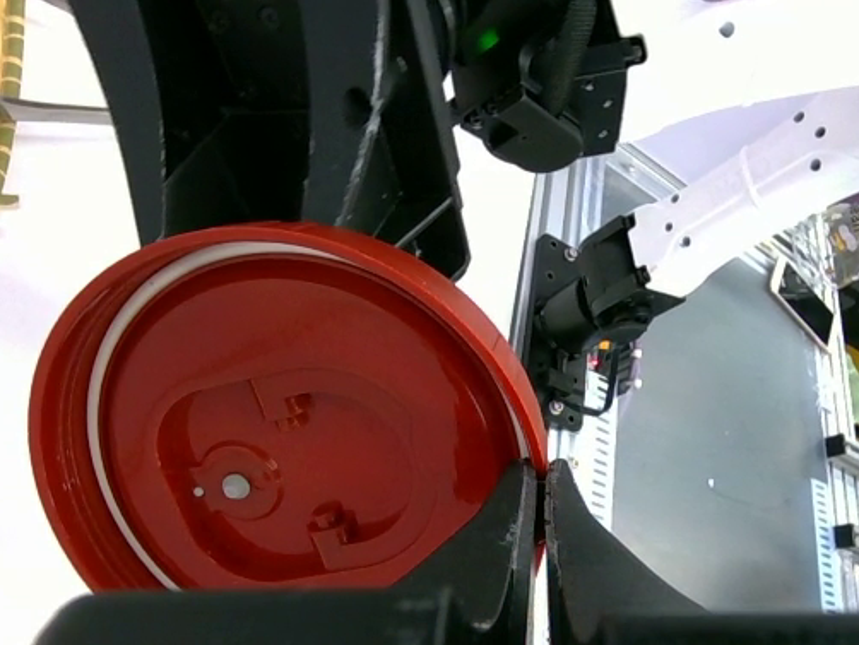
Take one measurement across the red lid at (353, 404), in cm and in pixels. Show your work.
Real span: about 11.0 cm
Opposite edges: (31, 407), (536, 403)
Span in the image = sqrt((536 - 31)^2 + (407 - 403)^2) = 505 px
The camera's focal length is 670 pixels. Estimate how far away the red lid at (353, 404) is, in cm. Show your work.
Depth = focal length * real span / span in the image = 670 * 11.0 / 505 = 14.6 cm
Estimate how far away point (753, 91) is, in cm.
31.4
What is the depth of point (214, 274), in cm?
14.1
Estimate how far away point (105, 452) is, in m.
0.157
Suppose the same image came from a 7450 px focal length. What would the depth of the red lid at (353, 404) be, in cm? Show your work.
Depth = focal length * real span / span in the image = 7450 * 11.0 / 505 = 162.3 cm
